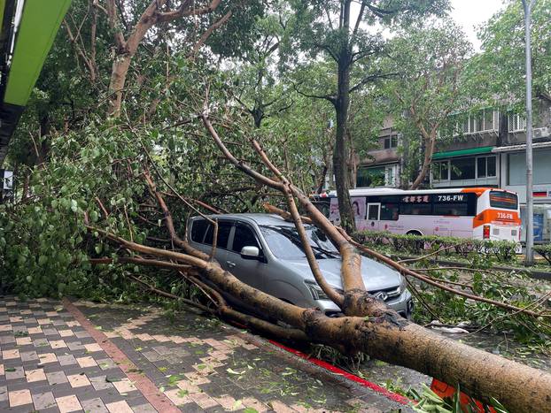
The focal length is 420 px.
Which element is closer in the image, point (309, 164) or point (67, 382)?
point (67, 382)

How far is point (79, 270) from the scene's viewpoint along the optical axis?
5.68 meters

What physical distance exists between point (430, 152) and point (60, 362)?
72.4 ft

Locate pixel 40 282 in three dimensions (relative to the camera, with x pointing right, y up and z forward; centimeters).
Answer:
(-321, -104, 580)

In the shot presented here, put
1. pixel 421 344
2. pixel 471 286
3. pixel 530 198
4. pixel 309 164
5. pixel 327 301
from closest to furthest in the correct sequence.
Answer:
pixel 421 344
pixel 327 301
pixel 471 286
pixel 309 164
pixel 530 198

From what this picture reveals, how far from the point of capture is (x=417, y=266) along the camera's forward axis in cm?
645

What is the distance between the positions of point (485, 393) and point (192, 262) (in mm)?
3849

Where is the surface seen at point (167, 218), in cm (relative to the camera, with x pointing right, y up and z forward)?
(-171, -20, 676)

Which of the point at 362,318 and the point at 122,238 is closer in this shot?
the point at 362,318

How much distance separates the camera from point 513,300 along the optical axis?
5.59 metres

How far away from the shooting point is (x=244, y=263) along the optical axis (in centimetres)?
561

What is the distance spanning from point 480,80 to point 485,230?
7.38m

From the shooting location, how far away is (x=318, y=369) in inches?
152

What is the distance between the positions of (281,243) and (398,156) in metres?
26.6

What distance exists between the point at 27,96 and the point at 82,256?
3.92 meters

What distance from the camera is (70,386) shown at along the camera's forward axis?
3.33 m

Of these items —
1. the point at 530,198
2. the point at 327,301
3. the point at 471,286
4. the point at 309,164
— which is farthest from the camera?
the point at 530,198

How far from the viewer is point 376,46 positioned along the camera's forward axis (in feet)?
44.4

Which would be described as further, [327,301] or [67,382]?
[327,301]

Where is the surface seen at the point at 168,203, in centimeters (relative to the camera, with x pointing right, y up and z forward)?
(-190, 5, 757)

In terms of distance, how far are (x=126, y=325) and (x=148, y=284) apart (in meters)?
1.37

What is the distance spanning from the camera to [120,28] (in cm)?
937

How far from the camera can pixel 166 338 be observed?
4598mm
